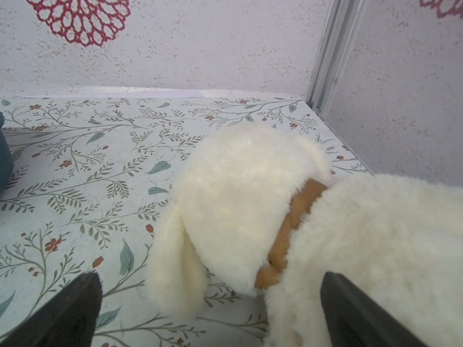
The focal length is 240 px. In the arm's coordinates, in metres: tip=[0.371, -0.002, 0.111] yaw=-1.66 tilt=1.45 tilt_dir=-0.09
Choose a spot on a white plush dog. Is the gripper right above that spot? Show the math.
White plush dog: at (453, 261)
Where the gripper would land: below the image
Error right in the image: about 0.101 m
Error up in the image: about 0.010 m
Image right, in the arm's axes = (cos(yaw), sin(yaw)) = (cos(-1.66), sin(-1.66)) = (-0.089, -0.996)
Image up, in the arm's axes = (-sin(yaw), cos(yaw)) = (0.996, -0.089)
Move = error right * image right + error up * image up = 0.101 * (-0.089, -0.996) + 0.010 * (0.996, -0.089) = (0.001, -0.101) m
Goal = tip + move = (0.371, -0.002) + (0.001, -0.101) = (0.372, -0.103) m
Length of the move = sqrt(0.001^2 + (-0.101)^2) = 0.101 m
Lined up (within 0.02 m)? 0.101 >= 0.02, so no
